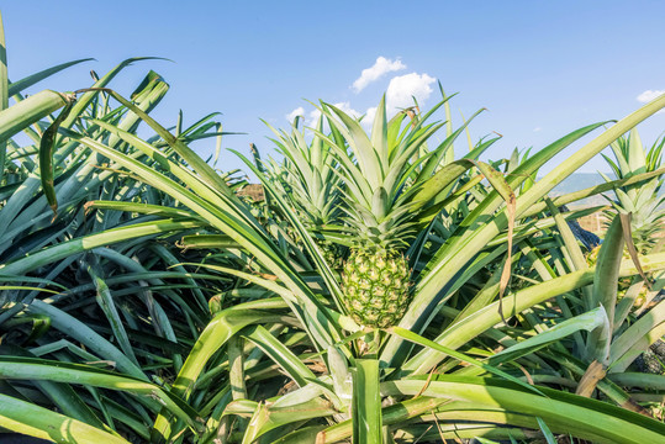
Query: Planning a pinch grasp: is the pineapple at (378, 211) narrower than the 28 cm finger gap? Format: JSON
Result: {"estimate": true}
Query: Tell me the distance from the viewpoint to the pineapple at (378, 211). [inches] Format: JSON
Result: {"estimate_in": 28.1}
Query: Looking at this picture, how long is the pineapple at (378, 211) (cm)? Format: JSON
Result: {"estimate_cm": 37.0}
